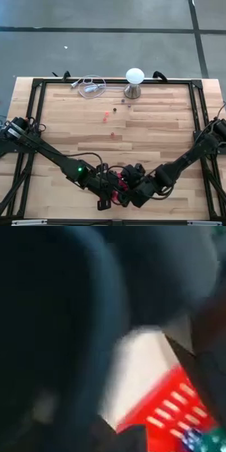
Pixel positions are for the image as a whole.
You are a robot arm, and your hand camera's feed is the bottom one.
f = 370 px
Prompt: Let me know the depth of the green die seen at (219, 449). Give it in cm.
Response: 22.1

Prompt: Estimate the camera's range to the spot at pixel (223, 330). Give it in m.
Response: 0.116

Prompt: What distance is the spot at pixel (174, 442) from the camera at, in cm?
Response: 24.1

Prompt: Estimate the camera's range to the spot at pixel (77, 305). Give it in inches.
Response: 1.9

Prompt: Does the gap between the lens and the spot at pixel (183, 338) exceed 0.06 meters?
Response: Yes

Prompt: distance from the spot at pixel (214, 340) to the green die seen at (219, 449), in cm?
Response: 13.1

